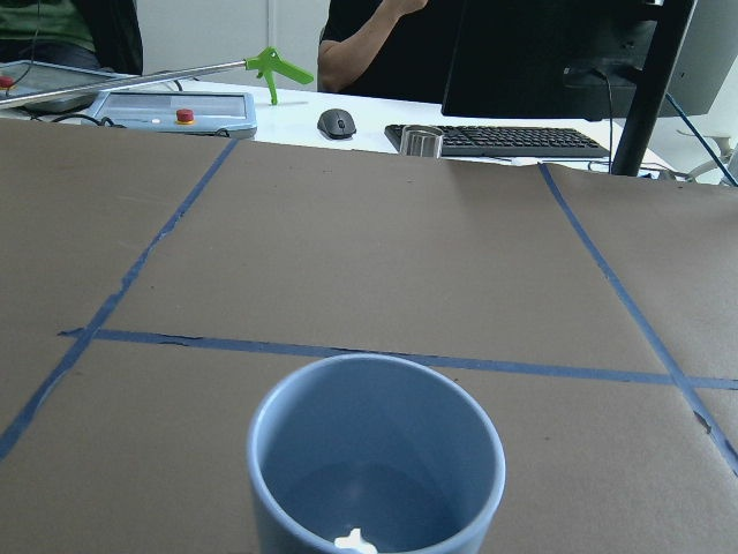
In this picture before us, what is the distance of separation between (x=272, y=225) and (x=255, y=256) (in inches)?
2.36

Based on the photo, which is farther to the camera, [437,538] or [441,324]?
[441,324]

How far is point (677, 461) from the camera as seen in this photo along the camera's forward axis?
0.991ft

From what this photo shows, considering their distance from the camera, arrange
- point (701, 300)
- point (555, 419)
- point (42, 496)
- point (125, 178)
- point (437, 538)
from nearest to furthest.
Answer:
point (437, 538) < point (42, 496) < point (555, 419) < point (701, 300) < point (125, 178)

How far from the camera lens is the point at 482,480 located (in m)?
0.17

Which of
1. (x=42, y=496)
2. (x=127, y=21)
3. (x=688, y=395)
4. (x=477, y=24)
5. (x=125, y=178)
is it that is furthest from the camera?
(x=127, y=21)

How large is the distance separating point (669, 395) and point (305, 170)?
0.44 meters

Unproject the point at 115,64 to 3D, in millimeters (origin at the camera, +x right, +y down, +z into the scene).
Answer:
(-747, -620, 1563)

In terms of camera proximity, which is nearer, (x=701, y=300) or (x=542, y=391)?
(x=542, y=391)

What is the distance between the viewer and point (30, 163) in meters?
0.57

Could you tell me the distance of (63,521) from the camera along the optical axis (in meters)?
0.24

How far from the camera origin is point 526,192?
62.5 centimetres

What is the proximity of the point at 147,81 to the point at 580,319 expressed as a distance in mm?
996

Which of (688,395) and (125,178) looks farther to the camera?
(125,178)

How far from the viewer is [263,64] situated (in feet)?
3.67

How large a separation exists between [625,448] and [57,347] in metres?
0.35

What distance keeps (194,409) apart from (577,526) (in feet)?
0.69

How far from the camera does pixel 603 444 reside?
307 millimetres

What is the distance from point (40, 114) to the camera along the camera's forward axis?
0.98 metres

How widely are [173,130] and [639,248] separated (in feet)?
2.42

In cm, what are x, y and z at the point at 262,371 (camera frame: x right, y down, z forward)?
(-6.8, 6.0, 33.4)

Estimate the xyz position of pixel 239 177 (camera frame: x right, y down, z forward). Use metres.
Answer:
(-0.145, -0.108, 0.589)

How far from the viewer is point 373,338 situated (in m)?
0.37
